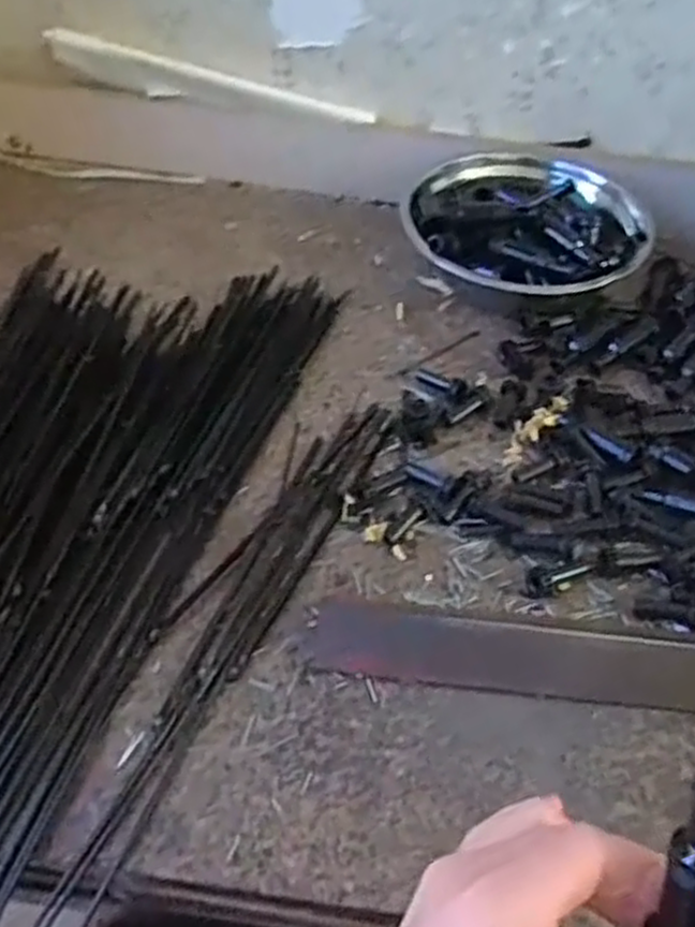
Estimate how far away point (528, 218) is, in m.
0.638
